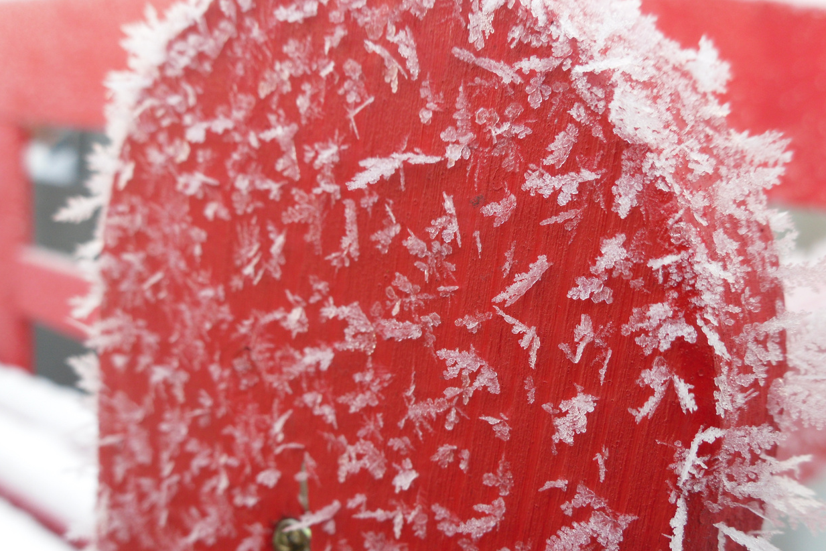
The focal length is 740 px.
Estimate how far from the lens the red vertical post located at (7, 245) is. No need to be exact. about 29 in
